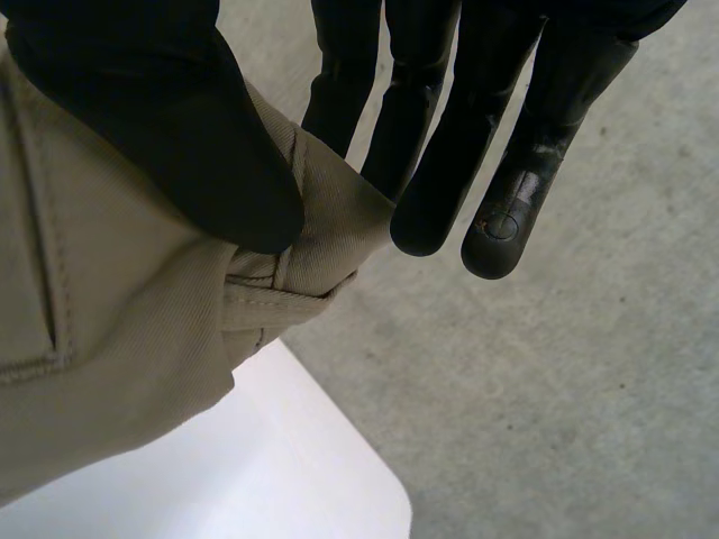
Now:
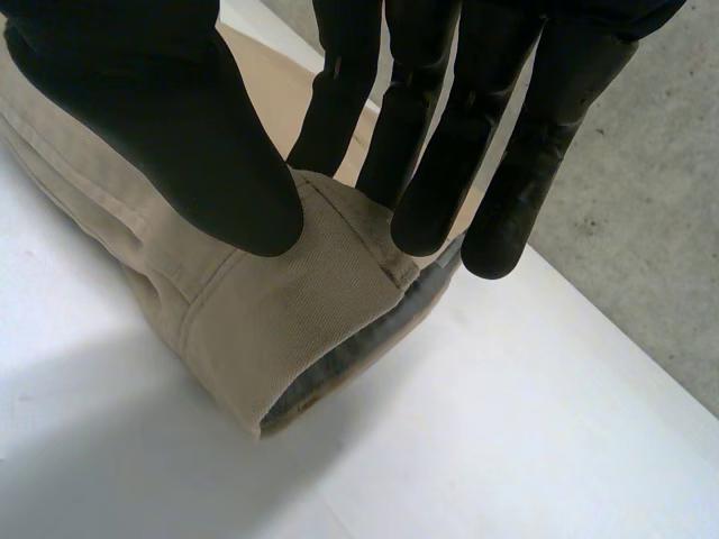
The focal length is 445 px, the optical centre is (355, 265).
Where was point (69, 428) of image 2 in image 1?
out of view
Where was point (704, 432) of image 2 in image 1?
[326, 435]
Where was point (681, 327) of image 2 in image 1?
[333, 358]
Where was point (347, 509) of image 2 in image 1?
out of view
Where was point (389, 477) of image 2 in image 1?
out of view
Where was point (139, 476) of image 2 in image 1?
out of view
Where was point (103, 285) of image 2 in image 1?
out of view
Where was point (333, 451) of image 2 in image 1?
out of view
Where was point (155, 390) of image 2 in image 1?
out of view
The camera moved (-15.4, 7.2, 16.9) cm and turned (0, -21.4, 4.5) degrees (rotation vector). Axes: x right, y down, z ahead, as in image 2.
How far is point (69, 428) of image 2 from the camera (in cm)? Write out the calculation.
Same point in image 1: out of view, so can't triangulate
Depth ≈ 13.1 cm
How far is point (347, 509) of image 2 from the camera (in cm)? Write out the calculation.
Same point in image 1: out of view, so can't triangulate
Depth ≈ 16.5 cm
